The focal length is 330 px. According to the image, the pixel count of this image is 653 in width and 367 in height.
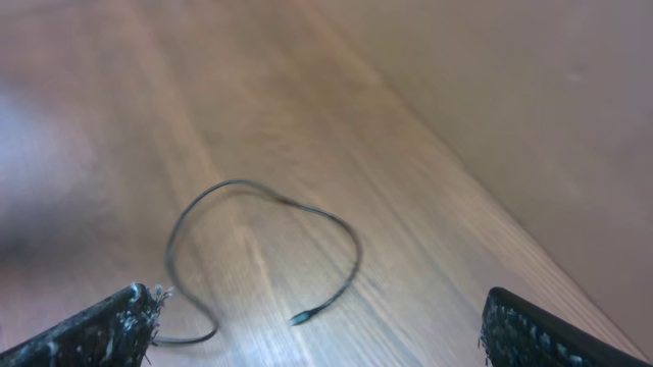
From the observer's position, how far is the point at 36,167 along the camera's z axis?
0.51m

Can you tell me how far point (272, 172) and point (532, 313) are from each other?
0.49 metres

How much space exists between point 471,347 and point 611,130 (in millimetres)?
307

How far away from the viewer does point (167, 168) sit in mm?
531

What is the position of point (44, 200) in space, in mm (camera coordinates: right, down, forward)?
(-414, 28, 486)

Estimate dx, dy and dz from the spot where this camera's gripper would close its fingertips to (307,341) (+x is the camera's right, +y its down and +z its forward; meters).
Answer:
(-0.020, 0.165, 0.318)

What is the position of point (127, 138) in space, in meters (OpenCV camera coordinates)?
(-0.333, -0.074, 0.557)

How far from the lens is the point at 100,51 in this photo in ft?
2.18

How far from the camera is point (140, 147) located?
54.9cm

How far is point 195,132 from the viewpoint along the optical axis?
22.62 inches

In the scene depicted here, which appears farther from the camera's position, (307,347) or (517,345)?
(307,347)

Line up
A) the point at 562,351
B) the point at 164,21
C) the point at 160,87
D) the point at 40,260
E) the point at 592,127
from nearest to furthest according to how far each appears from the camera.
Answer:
the point at 562,351, the point at 592,127, the point at 40,260, the point at 160,87, the point at 164,21

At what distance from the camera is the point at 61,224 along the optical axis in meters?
0.47

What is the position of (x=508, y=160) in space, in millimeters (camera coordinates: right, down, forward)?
(281, -32, 500)

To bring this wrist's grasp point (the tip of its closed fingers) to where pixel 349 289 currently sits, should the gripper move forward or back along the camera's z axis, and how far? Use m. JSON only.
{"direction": "forward", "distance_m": 0.357}

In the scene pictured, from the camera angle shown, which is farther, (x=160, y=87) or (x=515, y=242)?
(x=160, y=87)

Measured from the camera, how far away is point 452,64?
52.2cm

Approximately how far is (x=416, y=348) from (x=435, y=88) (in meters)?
0.41

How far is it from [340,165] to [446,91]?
217 millimetres

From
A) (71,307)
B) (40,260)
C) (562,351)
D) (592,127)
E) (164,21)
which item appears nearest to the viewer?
(562,351)

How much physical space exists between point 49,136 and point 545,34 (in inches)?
29.27

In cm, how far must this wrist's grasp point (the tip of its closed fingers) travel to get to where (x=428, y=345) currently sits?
39.4

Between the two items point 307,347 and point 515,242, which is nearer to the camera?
point 307,347

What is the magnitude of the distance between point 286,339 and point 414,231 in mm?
241

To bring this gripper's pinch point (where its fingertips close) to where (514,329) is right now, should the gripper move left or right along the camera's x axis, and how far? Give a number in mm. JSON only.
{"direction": "right", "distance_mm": 47}

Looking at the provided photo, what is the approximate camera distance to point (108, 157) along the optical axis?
0.53 meters

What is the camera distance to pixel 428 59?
0.56 meters
